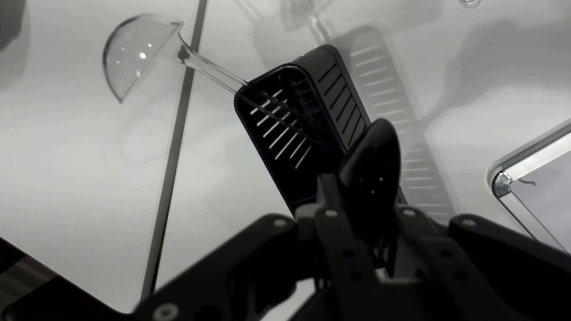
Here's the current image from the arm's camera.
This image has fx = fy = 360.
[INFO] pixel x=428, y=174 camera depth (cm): 34.8
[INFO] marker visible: nope
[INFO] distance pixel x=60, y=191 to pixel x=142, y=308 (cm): 58.7
